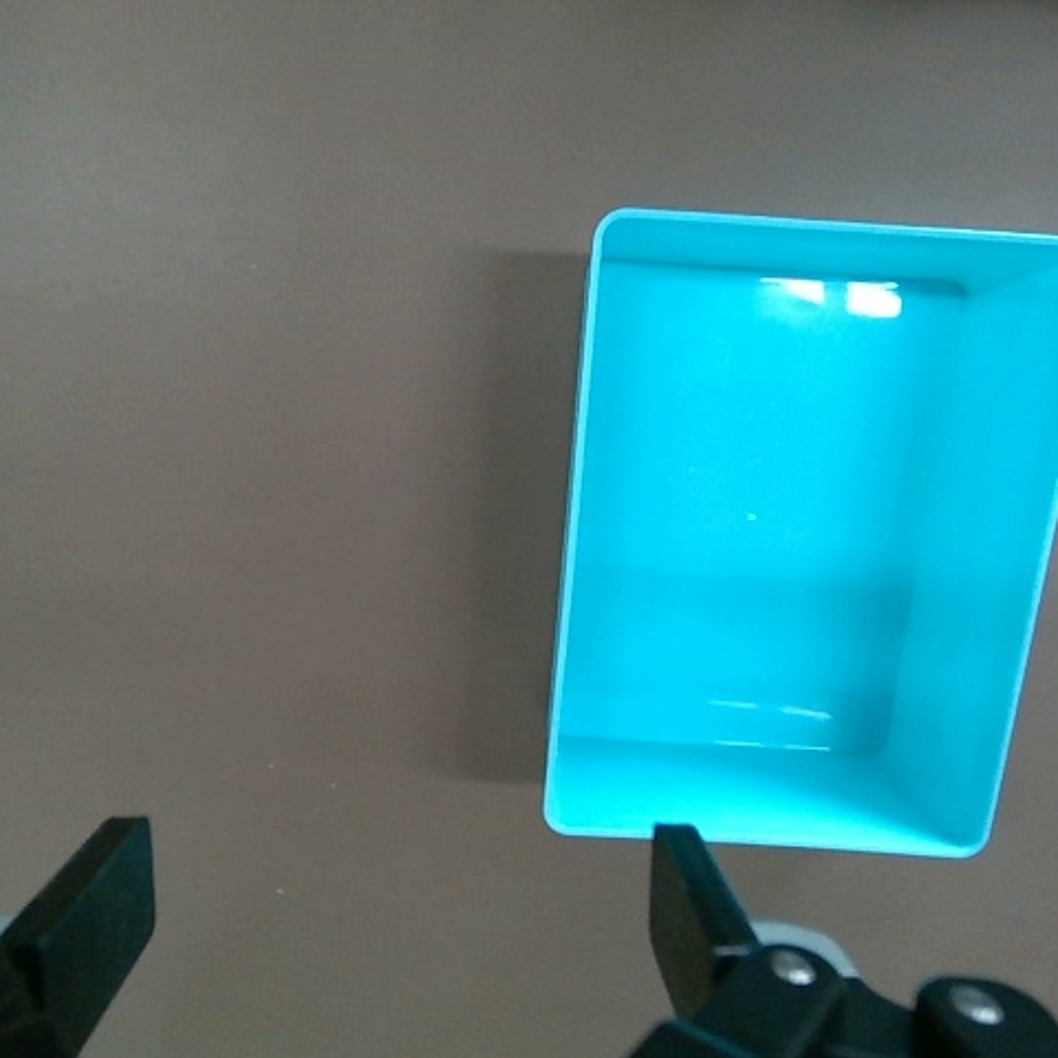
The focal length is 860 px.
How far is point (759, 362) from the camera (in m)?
0.498
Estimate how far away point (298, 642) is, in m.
0.542
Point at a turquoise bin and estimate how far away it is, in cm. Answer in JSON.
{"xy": [829, 408], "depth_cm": 50.3}
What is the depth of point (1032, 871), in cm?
56.3
